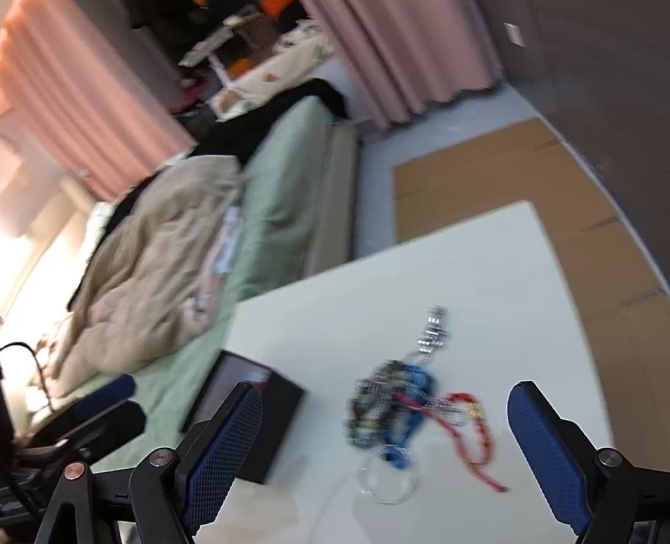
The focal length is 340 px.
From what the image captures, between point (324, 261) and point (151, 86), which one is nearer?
point (324, 261)

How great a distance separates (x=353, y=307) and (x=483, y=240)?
0.159m

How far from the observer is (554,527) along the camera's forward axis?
0.140 meters

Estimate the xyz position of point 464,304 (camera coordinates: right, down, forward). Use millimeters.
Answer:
(119, 30, 300)

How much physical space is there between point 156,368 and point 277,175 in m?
0.538

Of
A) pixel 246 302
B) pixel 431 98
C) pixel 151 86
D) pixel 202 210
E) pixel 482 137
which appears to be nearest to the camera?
pixel 246 302

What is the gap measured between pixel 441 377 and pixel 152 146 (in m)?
2.178

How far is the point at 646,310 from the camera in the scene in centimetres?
50.5

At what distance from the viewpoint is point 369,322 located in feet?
1.167

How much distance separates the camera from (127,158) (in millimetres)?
1883

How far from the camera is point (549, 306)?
24.5 centimetres

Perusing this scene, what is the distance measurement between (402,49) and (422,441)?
1613mm

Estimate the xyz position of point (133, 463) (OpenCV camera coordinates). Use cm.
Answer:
(-36.0, 31.3, 44.7)

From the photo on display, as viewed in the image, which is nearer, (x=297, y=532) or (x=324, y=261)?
(x=297, y=532)

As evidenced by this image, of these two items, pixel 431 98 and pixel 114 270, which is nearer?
pixel 114 270

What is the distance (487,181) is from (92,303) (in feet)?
4.463

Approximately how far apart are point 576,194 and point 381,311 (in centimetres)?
83.1

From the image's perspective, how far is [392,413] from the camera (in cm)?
26.2

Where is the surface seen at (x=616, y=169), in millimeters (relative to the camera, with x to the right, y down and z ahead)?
(702, -282, 631)

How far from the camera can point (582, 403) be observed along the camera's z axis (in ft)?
0.596

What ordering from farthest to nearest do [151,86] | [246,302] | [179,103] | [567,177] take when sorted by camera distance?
[179,103]
[151,86]
[567,177]
[246,302]

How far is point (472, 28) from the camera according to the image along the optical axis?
1.176 meters

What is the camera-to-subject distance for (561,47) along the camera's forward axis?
2.055 ft
